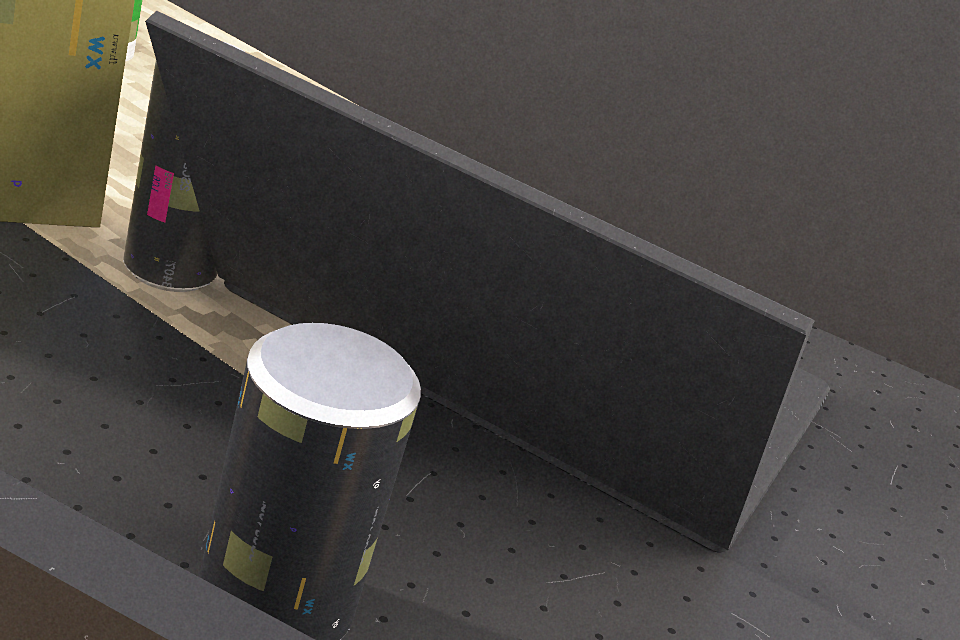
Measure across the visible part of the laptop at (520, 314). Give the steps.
Physical size ≈ 37.7 cm
Endpoints: (180, 144), (792, 450)
Size in the image = √((792 − 180)² + (450 − 144)²) = 684 px
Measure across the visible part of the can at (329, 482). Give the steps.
Physical size ≈ 6.3 cm
Endpoints: (227, 452), (388, 500)
Size in the image = √((388 − 227)² + (500 − 452)²) = 168 px
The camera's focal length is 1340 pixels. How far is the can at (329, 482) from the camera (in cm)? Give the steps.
Depth = focal length × physical size ÷ size in the image = 1340 × 6.3 ÷ 168 = 50.2 cm
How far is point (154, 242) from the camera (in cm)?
72.9
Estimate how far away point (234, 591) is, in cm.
51.7
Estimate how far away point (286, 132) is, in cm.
60.3
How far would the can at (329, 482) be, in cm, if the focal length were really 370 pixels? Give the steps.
Depth = focal length × physical size ÷ size in the image = 370 × 6.3 ÷ 168 = 13.9 cm
